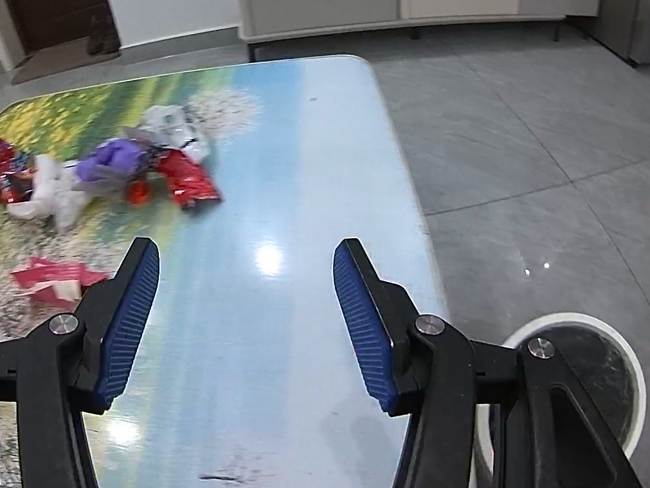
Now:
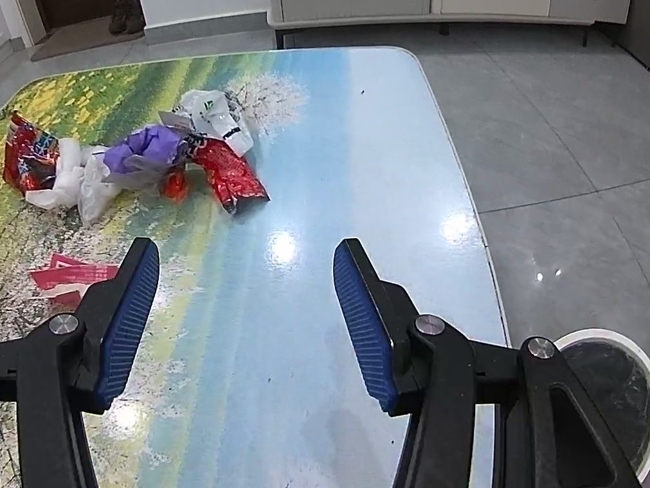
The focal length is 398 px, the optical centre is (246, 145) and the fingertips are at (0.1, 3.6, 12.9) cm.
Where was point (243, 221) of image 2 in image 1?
[200, 222]
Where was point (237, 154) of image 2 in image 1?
[194, 162]
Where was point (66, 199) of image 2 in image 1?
[43, 210]
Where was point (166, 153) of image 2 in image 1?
[128, 163]
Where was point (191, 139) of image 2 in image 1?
[153, 150]
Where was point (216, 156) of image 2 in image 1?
[175, 164]
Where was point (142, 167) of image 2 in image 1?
[107, 175]
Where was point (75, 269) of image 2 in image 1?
[50, 268]
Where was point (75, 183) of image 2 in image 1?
[51, 195]
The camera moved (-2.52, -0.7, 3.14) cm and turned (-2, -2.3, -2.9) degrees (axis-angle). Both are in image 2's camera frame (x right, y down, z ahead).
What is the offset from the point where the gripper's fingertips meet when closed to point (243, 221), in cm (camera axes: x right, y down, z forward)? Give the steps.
Match in image 1: (200, 222)
Lens distortion: small
Without the rotation = (200, 222) rotated by (2, 2.3, 2.9) degrees = (213, 205)
Parallax in x = 213 − 243 = -30 px
Pixels from centre = 213 − 246 = -33 px
Depth = (focal length × move right − pixels from centre × move ahead) / parallax = (398 × (-2.52) − (-33) × 3.14) / (-30) = (-1002.96 − (-103.62)) / (-30) = -899.34 / (-30) = 30.0 cm
Right of the camera = (x − centre x) × depth / focal length = (243 − 246) × 30.0 / 398 = -0.2 cm
Down from the camera = (y − centre y) × depth / focal length = (221 − 145) × 30.0 / 398 = 5.7 cm
Offset = (right, down, depth) − fingertips = (-0.2, 5.7, 30.0) − (0.1, 3.6, 12.9) = (-0.3, 2.1, 17.1) cm
Between the fingers? no
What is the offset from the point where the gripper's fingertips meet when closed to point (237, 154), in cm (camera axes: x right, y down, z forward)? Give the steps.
Match in image 1: (194, 162)
Lens distortion: small
Without the rotation = (194, 162) rotated by (2, 2.3, 2.9) degrees = (210, 146)
Parallax in x = 210 − 237 = -27 px
Pixels from centre = 210 − 246 = -36 px
Depth = (focal length × move right − pixels from centre × move ahead) / parallax = (398 × (-2.52) − (-36) × 3.14) / (-27) = (-1002.96 − (-113.04)) / (-27) = -889.92 / (-27) = 33.0 cm
Right of the camera = (x − centre x) × depth / focal length = (237 − 246) × 33.0 / 398 = -0.7 cm
Down from the camera = (y − centre y) × depth / focal length = (154 − 145) × 33.0 / 398 = 0.7 cm
Offset = (right, down, depth) − fingertips = (-0.7, 0.7, 33.0) − (0.1, 3.6, 12.9) = (-0.8, -2.9, 20.1) cm
Between the fingers? no
